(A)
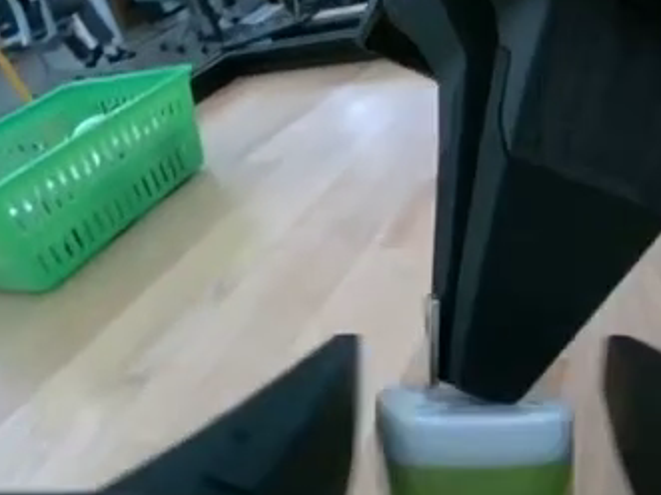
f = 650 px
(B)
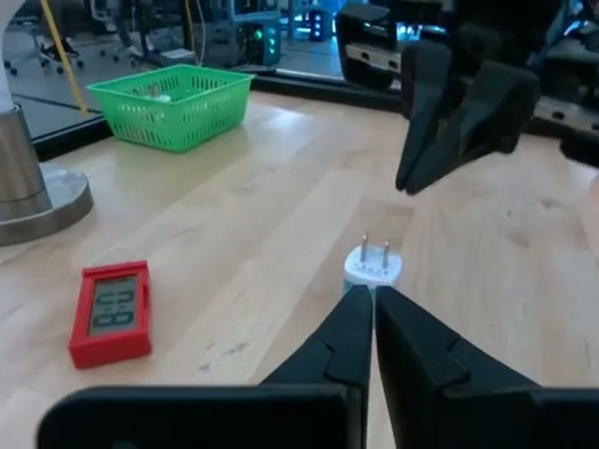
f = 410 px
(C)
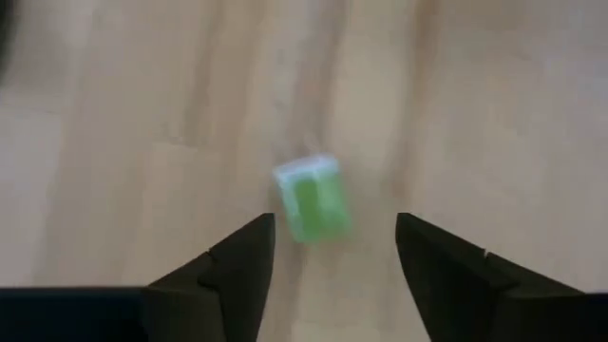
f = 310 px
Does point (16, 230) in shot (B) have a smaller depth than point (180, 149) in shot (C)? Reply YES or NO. NO
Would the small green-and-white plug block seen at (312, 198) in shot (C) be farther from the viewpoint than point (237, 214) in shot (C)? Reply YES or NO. NO
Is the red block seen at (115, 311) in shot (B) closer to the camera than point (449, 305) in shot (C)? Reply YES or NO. NO
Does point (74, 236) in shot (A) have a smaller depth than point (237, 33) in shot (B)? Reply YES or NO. YES
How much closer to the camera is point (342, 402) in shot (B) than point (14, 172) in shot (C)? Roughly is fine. 13 cm
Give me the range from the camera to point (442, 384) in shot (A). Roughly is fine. 10 cm
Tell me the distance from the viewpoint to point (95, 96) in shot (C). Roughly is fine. 17 cm
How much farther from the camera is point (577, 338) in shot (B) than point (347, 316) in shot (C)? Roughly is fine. 5 cm
